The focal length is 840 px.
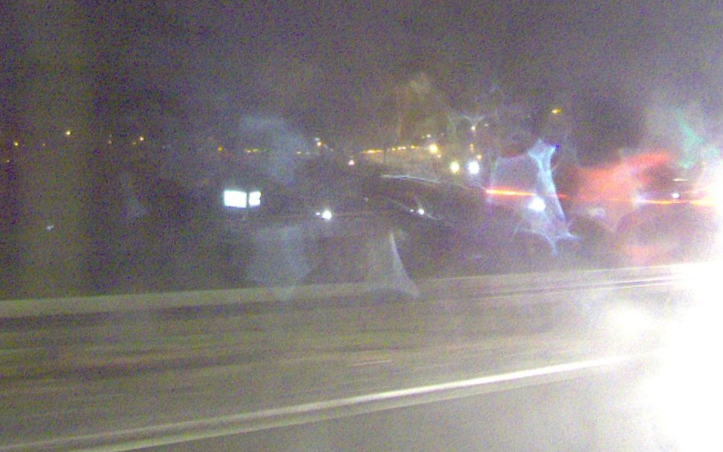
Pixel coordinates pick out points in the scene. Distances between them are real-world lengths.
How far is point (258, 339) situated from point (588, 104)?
17.2 m

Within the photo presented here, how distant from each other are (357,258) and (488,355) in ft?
18.5

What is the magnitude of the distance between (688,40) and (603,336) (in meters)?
7.49

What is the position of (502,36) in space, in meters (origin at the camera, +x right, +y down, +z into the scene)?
(2.86, -3.78, 18.19)

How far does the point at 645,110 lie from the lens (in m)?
22.9

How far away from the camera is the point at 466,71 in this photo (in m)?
18.3

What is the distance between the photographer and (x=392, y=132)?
17909 millimetres

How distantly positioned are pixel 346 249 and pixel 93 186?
4279mm

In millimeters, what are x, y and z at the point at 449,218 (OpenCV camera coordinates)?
(1428, -121, 14675)

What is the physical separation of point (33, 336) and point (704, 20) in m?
11.5

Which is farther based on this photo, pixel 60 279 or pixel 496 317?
pixel 496 317

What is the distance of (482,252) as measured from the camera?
1486 centimetres

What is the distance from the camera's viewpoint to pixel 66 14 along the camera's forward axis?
6052mm

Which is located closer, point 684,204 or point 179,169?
point 179,169

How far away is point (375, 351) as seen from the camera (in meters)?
7.62

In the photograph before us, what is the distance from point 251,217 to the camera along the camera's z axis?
46.8 ft

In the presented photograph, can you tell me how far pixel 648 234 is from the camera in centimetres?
1899

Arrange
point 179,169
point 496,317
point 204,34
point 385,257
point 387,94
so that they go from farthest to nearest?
point 387,94, point 204,34, point 179,169, point 385,257, point 496,317

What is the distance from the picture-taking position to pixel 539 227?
55.2 ft

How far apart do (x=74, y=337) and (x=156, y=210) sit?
598cm

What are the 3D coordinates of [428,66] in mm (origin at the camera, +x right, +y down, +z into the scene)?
(1404, -3378, 19040)

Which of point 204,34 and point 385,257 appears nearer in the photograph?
point 385,257

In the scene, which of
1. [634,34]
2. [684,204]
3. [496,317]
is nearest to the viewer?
[496,317]
